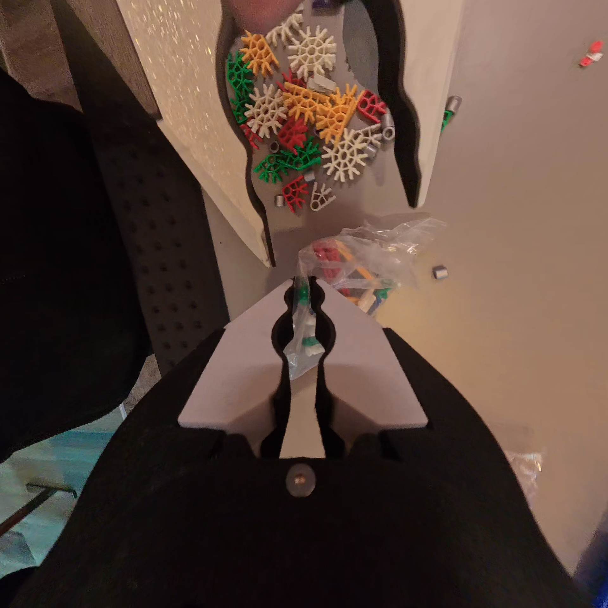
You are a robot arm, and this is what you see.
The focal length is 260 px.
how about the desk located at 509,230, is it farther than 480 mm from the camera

Nope

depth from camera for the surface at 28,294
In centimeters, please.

~18.5 cm

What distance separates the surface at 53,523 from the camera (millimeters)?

~2331 mm

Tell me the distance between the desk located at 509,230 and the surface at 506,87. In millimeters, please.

~102 mm

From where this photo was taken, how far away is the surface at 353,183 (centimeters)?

~22.4 cm

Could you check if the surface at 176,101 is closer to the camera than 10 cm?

Yep

